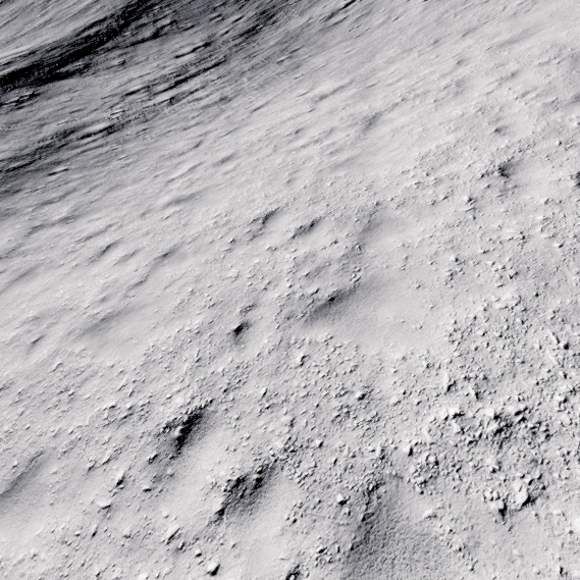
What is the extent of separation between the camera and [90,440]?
3.98m

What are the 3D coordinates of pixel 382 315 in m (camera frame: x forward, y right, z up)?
(4.03, 1.15, -0.32)

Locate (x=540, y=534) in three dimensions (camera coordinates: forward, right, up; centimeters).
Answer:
(220, 176, -172)

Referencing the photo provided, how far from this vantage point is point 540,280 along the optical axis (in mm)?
3603

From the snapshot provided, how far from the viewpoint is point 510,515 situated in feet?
7.63

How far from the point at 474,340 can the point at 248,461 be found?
2645 millimetres

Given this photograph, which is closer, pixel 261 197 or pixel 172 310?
pixel 172 310

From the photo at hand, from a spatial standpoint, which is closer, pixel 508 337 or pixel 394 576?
pixel 394 576

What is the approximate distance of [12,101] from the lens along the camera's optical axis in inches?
850

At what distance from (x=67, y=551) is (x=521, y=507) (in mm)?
4063

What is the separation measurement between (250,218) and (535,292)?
5.01 m

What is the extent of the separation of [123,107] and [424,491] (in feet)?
69.5

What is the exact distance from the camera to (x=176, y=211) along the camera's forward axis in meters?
8.22

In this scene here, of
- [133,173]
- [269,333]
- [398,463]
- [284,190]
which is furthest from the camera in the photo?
[133,173]

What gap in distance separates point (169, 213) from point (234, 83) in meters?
10.8

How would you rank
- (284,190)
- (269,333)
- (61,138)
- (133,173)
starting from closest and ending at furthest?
(269,333)
(284,190)
(133,173)
(61,138)

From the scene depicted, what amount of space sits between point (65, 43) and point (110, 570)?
1477 inches

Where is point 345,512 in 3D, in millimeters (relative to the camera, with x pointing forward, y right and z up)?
(2685, 466, -1883)

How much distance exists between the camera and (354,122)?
8.65 m

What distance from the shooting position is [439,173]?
226 inches

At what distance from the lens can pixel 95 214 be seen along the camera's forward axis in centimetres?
969

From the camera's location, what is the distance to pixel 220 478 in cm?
319
